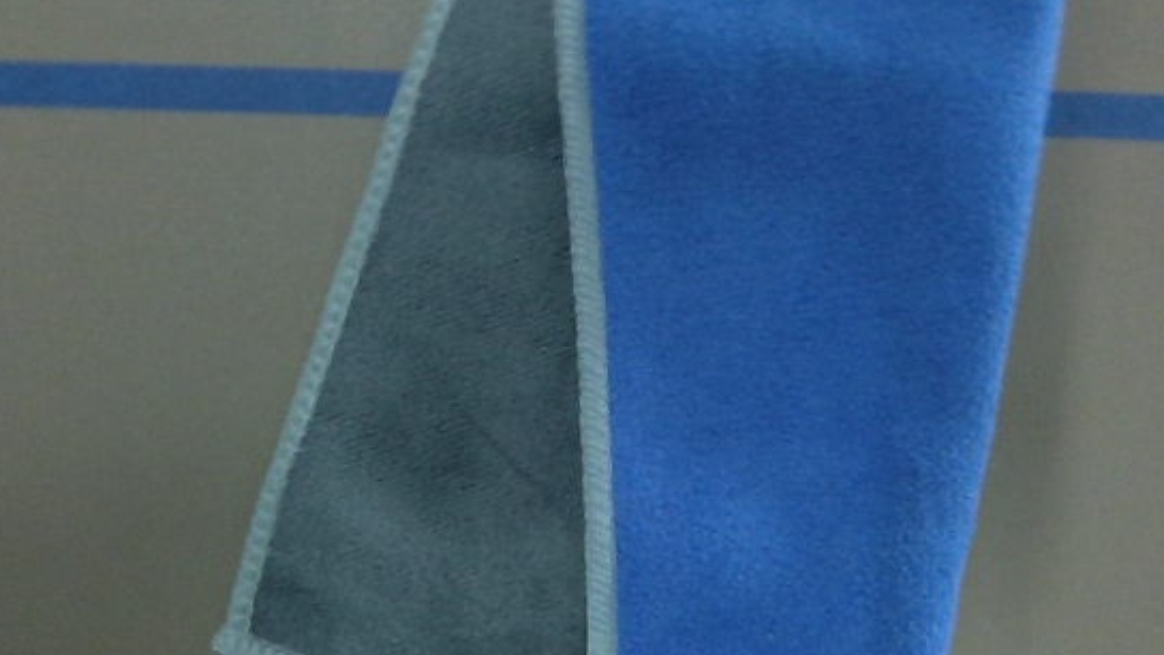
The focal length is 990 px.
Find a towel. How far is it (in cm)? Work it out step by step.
Pixel: (619, 508)
Endpoints: (309, 357), (980, 481)
Apparent size = √((980 − 309)² + (481 − 357)²) = 682 px
Physical size ≈ 15.1 cm
Depth = focal length × physical size ÷ apparent size = 990 × 15.1 ÷ 682 = 21.9 cm
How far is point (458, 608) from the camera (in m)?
0.224
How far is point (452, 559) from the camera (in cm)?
22.4
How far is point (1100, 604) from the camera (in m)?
0.227
